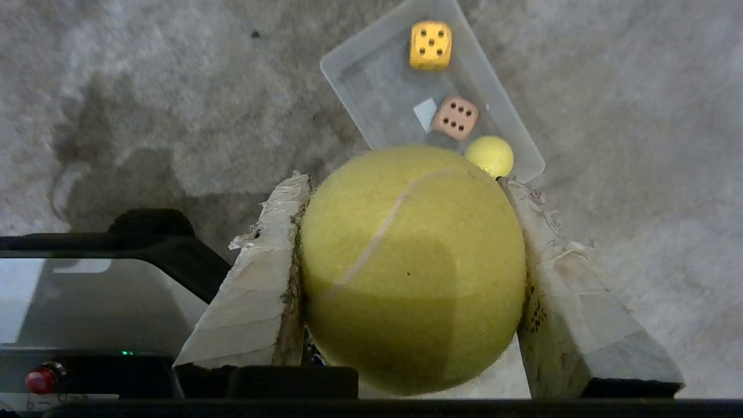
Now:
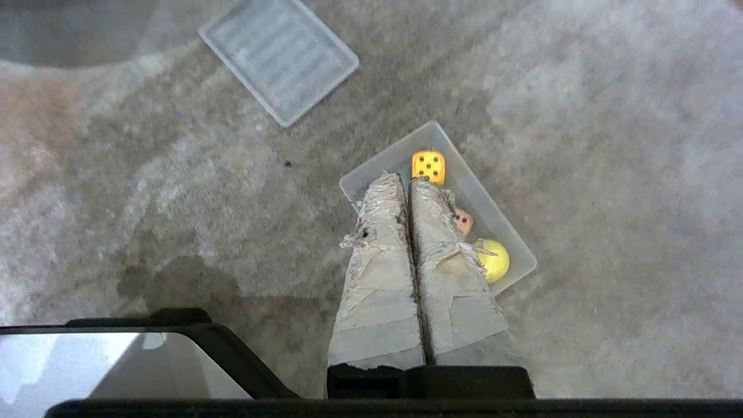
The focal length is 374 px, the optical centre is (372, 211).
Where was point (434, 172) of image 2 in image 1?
[438, 50]
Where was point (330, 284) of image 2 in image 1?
[314, 182]
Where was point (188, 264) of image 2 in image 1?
[152, 157]
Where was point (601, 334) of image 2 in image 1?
[595, 236]
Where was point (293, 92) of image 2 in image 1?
out of view
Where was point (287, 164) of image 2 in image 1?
[254, 34]
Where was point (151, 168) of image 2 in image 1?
[82, 37]
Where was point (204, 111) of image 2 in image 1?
out of view
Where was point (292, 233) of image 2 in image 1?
[267, 123]
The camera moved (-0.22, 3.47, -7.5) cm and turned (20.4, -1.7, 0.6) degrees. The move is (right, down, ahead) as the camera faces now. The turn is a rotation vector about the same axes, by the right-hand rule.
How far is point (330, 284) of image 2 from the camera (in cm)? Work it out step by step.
Same point in image 1: (314, 182)
Lens distortion: small
Without the rotation = (314, 182) rotated by (-20.4, 1.7, -0.6) degrees = (324, 318)
Shift in y = 318 - 284 = 34 px
Pixels from centre = 318 - 211 = 107 px
Depth = (focal length · move down - pixels from centre · move ahead) / shift = (374 · 3.47 - 107 · (-7.5)) / 34 = (1297.78 - (-802.5)) / 34 = 2100.28 / 34 = 61.8 cm
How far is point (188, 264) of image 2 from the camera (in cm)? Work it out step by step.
Same point in image 1: (152, 157)
Lens distortion: small
Without the rotation = (152, 157) rotated by (-20.4, 1.7, -0.6) degrees = (164, 294)
Shift in y = 294 - 264 = 30 px
Pixels from centre = 294 - 211 = 83 px
Depth = (focal length · move down - pixels from centre · move ahead) / shift = (374 · 3.47 - 83 · (-7.5)) / 30 = (1297.78 - (-622.5)) / 30 = 1920.28 / 30 = 64.0 cm
